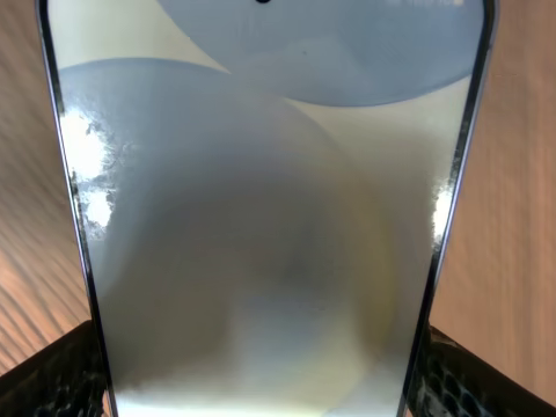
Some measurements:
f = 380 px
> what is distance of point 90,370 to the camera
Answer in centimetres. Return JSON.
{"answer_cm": 8}
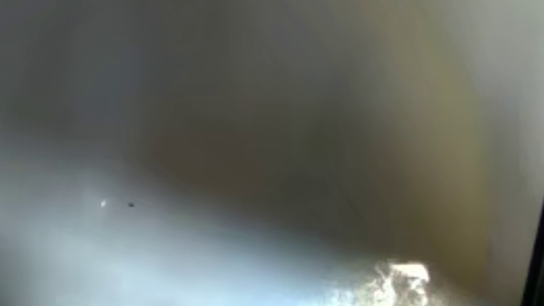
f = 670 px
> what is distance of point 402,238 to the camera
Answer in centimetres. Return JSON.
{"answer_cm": 8}
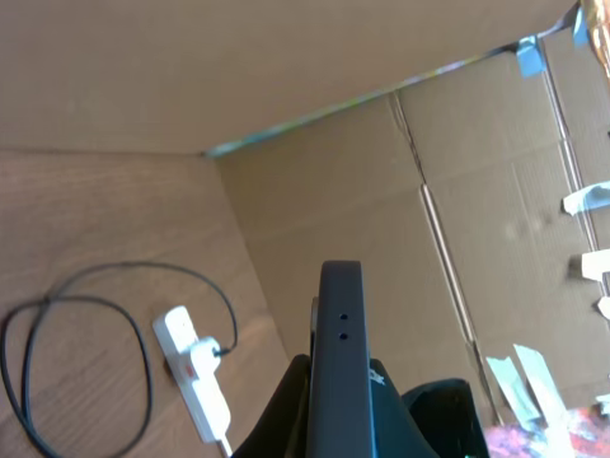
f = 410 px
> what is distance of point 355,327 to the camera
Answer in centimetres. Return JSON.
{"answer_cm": 9}
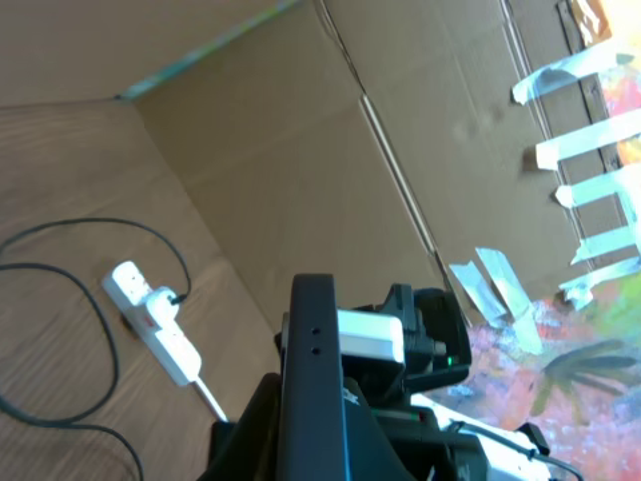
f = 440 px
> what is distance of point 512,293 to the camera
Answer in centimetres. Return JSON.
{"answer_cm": 100}
